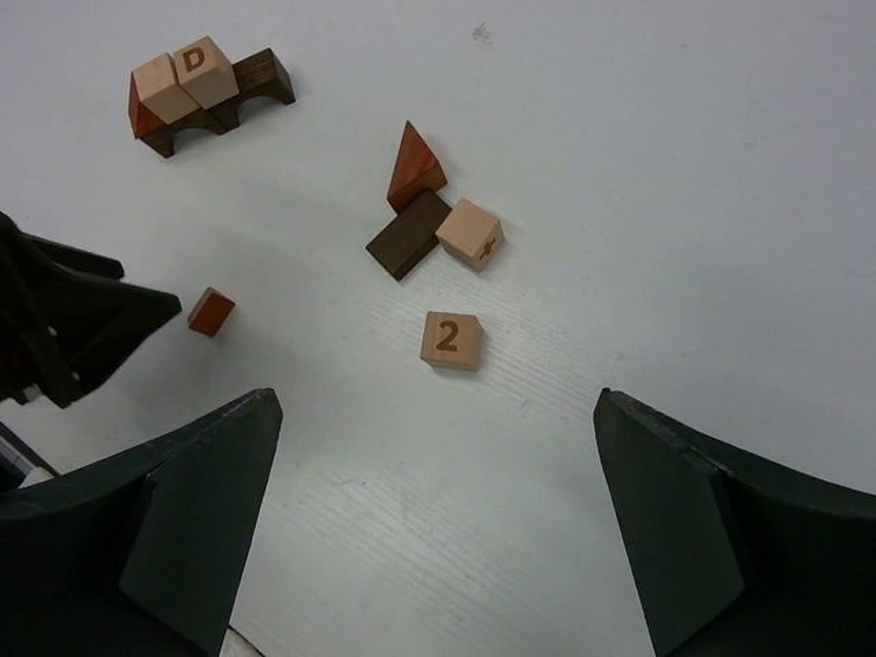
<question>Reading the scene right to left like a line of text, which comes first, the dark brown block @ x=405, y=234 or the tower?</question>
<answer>The dark brown block.</answer>
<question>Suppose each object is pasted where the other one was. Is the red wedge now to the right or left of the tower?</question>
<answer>Left.</answer>
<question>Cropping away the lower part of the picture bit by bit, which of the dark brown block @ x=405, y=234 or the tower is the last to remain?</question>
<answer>The tower.</answer>
